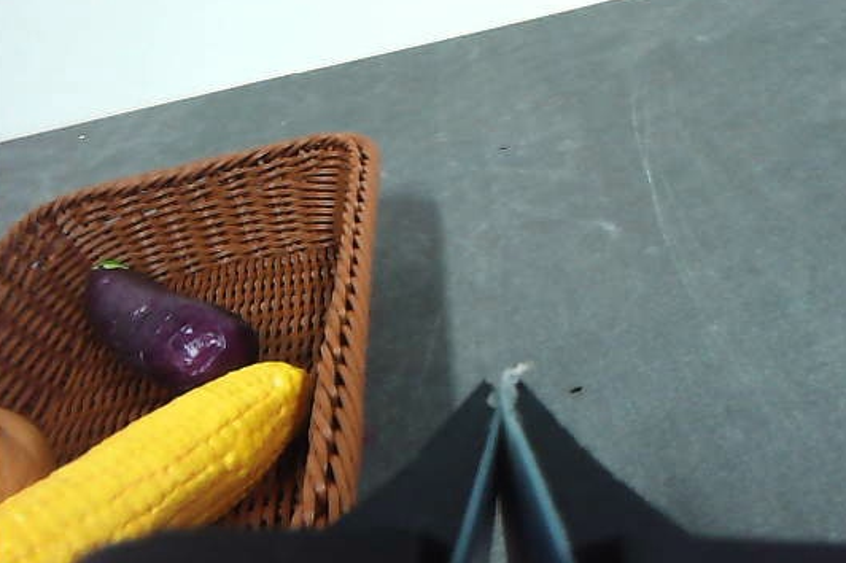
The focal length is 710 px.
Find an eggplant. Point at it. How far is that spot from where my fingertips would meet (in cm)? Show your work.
Where the fingertips would meet: at (509, 395), depth ~ 13.4 cm
Eggplant: at (169, 328), depth ~ 28.0 cm
Ahead = object depth - fingertip depth = 28.0 - 13.4 = 14.6 cm
Right of the fingertips ~ -13.3 cm
Down from the fingertips ~ 0.2 cm
Straight-line distance = sqrt(ahead**2 + right**2 + down**2) = sqrt(14.6**2 + (-13.3)**2 + 0.2**2) = 19.8 cm
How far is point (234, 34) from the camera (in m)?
0.692
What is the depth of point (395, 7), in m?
0.701
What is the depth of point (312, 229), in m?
0.401
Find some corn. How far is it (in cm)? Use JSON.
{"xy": [140, 474], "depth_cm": 21.7}
